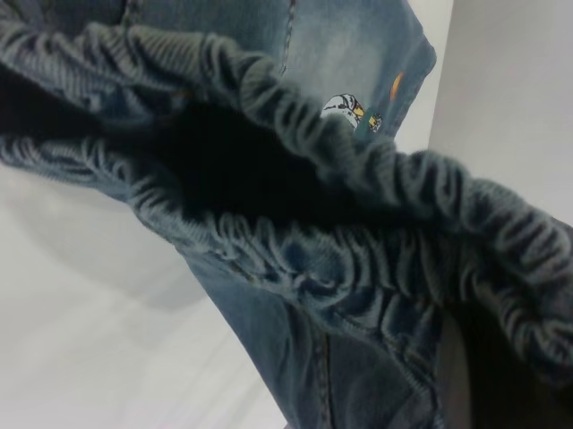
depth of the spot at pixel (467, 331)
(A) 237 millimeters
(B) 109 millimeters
B

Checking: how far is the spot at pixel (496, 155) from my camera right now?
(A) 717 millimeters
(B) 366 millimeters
A

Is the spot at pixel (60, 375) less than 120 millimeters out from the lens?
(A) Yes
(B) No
B

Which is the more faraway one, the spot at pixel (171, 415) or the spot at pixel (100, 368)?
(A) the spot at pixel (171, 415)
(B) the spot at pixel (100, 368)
A

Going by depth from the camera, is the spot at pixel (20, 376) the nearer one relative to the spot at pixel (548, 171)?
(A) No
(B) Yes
B

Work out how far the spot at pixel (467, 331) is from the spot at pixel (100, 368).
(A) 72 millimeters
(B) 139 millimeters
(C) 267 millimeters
C

